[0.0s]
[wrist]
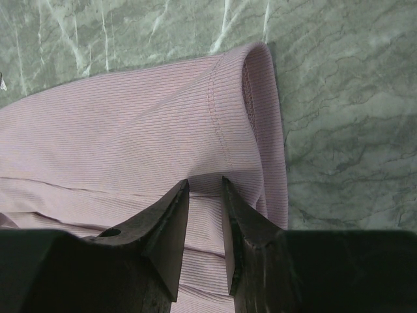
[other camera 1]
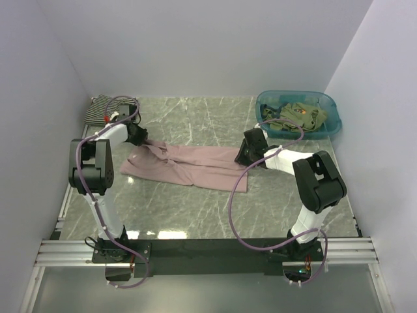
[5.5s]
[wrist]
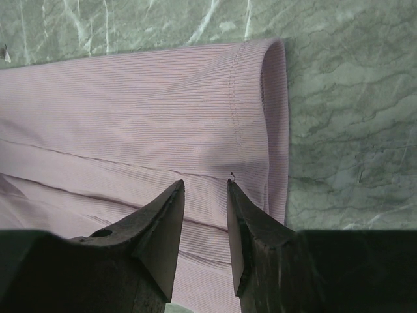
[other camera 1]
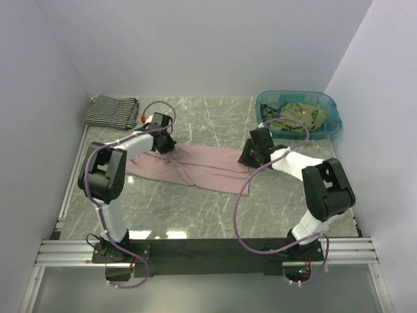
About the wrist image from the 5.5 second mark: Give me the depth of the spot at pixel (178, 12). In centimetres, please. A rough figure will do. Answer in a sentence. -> It's roughly 15 centimeters from the lens.
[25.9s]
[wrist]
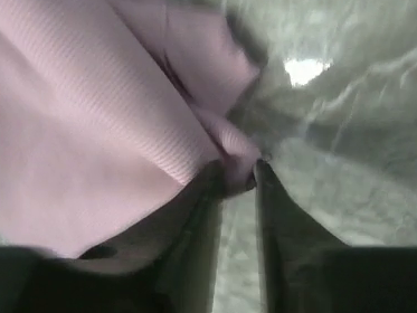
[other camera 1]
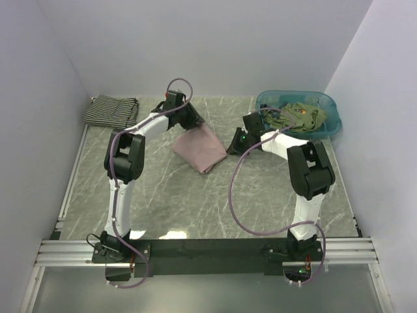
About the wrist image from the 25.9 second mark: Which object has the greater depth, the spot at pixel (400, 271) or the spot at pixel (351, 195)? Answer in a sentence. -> The farther one is the spot at pixel (351, 195).
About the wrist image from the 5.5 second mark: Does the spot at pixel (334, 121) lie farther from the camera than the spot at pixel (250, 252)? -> Yes.
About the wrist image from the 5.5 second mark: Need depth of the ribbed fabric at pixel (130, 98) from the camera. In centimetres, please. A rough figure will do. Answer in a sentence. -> It's 18 centimeters away.
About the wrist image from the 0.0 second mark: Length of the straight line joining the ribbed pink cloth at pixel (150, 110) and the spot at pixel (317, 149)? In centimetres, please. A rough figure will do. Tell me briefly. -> Looks like 10 centimeters.
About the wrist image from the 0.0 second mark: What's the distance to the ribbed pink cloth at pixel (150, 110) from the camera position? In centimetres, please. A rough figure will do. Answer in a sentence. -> That's 15 centimeters.
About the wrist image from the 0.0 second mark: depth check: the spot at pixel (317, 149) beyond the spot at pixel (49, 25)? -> No.
